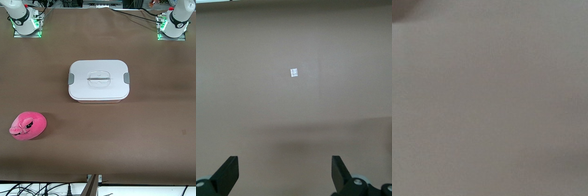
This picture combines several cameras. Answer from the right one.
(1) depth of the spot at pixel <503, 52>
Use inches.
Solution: 20.5 inches
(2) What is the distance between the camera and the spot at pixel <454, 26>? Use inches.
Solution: 20.2 inches
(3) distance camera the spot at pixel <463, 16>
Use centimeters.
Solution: 51.1 centimeters
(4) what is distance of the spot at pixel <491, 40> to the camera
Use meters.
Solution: 0.518 meters
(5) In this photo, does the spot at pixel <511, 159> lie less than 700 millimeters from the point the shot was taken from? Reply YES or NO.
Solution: YES
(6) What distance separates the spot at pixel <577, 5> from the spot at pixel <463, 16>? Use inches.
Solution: 6.2 inches
